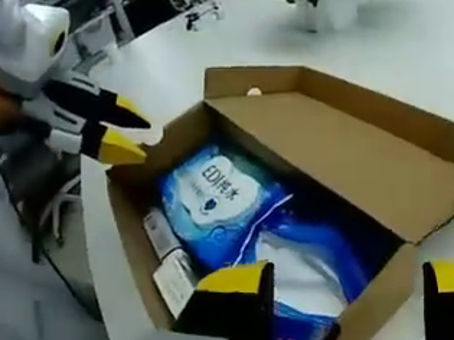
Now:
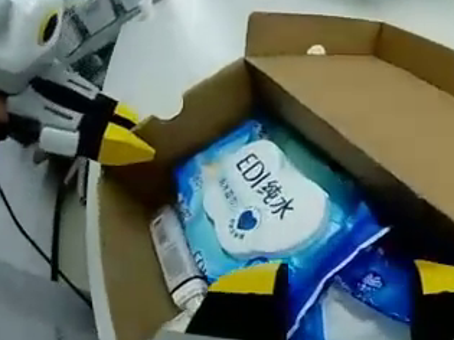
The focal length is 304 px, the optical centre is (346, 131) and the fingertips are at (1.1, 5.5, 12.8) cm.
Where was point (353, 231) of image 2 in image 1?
[272, 198]
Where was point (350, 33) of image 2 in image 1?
[279, 77]
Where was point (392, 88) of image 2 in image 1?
[308, 115]
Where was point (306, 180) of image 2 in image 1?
[246, 177]
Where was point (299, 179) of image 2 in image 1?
[242, 177]
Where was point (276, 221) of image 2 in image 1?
[228, 202]
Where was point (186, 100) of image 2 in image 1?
[165, 131]
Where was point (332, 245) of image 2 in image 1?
[260, 208]
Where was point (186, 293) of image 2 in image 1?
[171, 259]
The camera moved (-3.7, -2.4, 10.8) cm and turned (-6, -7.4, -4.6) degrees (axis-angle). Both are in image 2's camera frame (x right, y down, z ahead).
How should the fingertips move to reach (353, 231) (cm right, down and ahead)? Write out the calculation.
Match in image 1: (272, 198)
Lens distortion: small
Without the rotation = (272, 198) rotated by (6, 7.4, 4.6) degrees = (310, 160)
Shift in y = 160 - 231 = -71 px
Pixels from centre = 160 - 131 = 29 px
Depth = (focal length * move down - pixels from centre * move ahead) / shift = (304 * (-2.4) - 29 * 10.8) / (-71) = (-729.6 - 313.2) / (-71) = -1042.8 / (-71) = 14.7 cm
Right of the camera: about 0.3 cm
Down from the camera: about 5.0 cm
From the fingertips = (right, down, depth) - fingertips = (0.3, 5.0, 14.7) - (1.1, 5.5, 12.8) = (-0.8, -0.5, 1.9) cm
If I closed now, would that point be between the fingertips? no
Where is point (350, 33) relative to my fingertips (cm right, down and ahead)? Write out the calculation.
Match in image 1: (279, 77)
Lens distortion: too large to triangulate
Estimated depth: about 30.2 cm
Right of the camera: about 0.4 cm
Down from the camera: about -10.1 cm
From the fingertips = (right, down, depth) - fingertips = (0.4, -10.1, 30.2) - (1.1, 5.5, 12.8) = (-0.7, -15.6, 17.4) cm
If I closed now, would that point be between the fingertips? no
